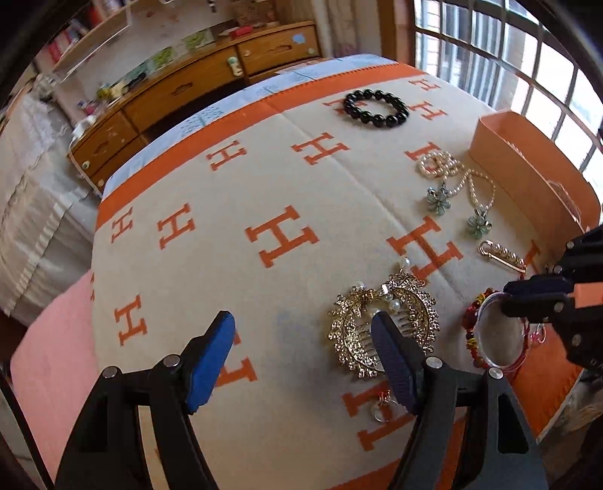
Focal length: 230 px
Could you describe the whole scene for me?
A table covered with a cream and orange cloth printed with the letter H holds several pieces of jewelry and an ornate hair comb, with a long box at the right. Dark gripper fingers with blue pads reach in from the bottom of the view. Behind the table there is a wooden piece of furniture with drawers, and a window with bars lets in light.

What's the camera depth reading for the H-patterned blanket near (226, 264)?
The range from the camera to the H-patterned blanket near (226, 264) is 18.4 cm.

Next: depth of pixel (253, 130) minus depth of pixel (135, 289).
The additional distance from the camera to pixel (253, 130), beyond pixel (135, 289), is 7.5 cm.

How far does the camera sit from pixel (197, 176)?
From the look of it, pixel (197, 176) is 24.8 cm from the camera.

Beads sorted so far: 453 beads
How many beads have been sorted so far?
So far, 453 beads have been sorted.

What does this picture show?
It shows a robot-style gripper over a cloth-covered table with jewelry and hair accessories laid out on it.

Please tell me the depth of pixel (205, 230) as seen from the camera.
Pixel (205, 230) lies at roughly 20.5 cm from the camera.

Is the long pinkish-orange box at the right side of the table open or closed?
Open

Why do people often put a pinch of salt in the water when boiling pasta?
Salt in the water seasons the pasta as it cooks, giving it more flavor.

